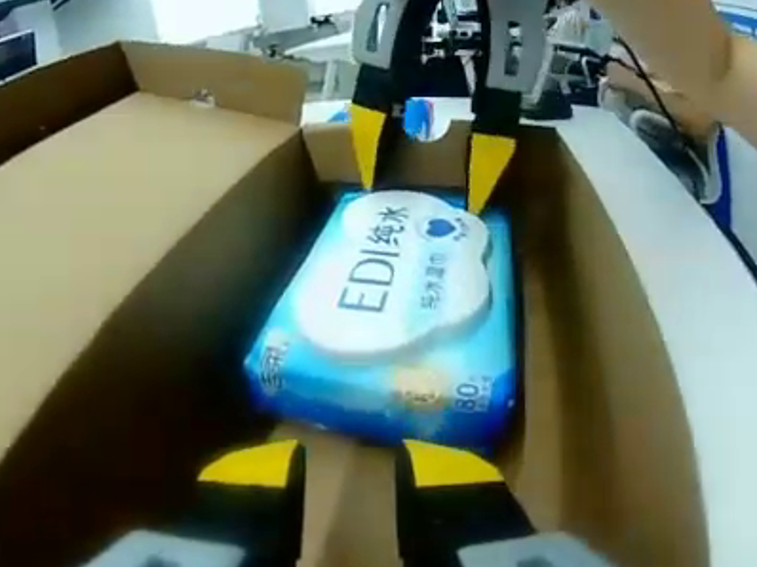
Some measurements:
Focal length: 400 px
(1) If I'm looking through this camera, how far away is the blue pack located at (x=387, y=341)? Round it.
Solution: Close to 14 centimeters.
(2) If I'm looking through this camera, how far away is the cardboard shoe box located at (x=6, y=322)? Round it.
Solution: Close to 10 centimeters.
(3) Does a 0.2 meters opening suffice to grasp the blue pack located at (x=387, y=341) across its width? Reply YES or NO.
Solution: YES
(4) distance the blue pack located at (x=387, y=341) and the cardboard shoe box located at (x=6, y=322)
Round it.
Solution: My estimate is 13 centimeters.
